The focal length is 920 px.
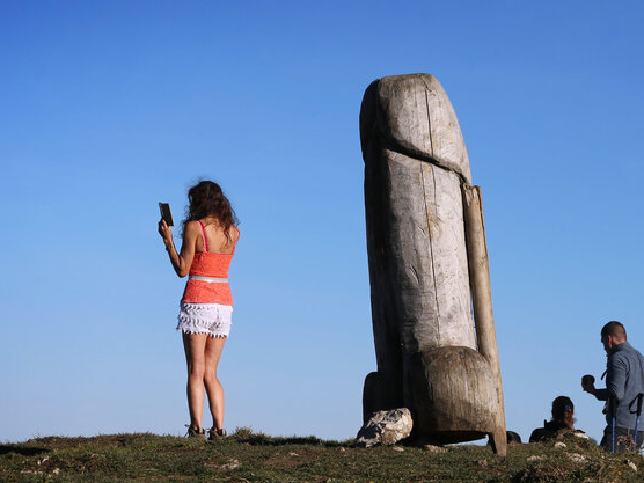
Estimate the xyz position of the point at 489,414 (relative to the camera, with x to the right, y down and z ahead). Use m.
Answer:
(1.62, 1.68, 8.90)

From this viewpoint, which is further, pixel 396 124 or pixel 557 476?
pixel 396 124

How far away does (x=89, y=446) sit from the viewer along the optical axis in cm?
942

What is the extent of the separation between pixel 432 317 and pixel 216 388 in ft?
8.64

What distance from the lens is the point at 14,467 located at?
8.69 meters

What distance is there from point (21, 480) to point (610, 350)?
22.0 feet

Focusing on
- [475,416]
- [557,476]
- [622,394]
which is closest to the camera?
[557,476]

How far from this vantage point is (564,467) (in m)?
7.39

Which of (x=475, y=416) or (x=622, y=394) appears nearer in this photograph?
(x=475, y=416)

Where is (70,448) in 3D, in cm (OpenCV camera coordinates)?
(-253, 208, 934)

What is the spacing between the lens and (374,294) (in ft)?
32.4

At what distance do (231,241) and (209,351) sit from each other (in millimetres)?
1254

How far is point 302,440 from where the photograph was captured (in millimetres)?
10152

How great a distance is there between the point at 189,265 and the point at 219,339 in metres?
0.89

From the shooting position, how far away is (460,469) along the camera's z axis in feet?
25.9

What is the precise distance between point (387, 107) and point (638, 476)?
4420mm

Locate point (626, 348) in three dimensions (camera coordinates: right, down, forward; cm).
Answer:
(358, 125, 1074)

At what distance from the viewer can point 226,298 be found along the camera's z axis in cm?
1030

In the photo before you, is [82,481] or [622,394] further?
[622,394]

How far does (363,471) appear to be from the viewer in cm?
784

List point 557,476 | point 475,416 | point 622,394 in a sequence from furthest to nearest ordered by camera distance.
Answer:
point 622,394, point 475,416, point 557,476

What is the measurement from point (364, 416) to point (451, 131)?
3.17m

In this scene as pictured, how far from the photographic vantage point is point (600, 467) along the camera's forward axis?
7476mm
